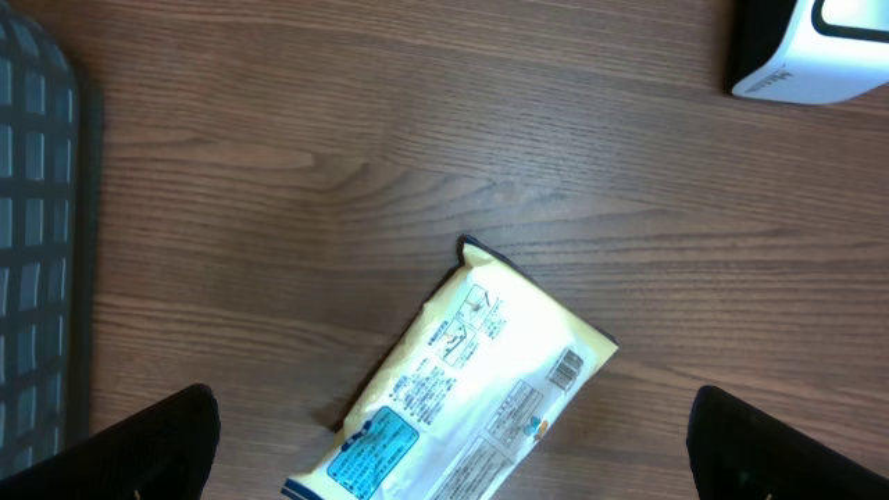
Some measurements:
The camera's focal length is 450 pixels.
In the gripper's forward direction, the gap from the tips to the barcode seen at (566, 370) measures 172 millimetres.
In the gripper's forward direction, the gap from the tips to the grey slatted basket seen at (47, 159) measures 182 millimetres.
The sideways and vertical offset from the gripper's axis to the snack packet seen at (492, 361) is 33 millimetres right and 138 millimetres down.
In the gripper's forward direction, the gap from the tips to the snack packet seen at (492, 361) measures 181 millimetres.
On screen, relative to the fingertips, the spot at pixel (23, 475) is lower.
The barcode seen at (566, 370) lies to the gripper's right.
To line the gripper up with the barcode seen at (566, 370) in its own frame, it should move 83 millimetres right and 137 millimetres down.
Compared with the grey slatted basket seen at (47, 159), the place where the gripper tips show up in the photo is lower.
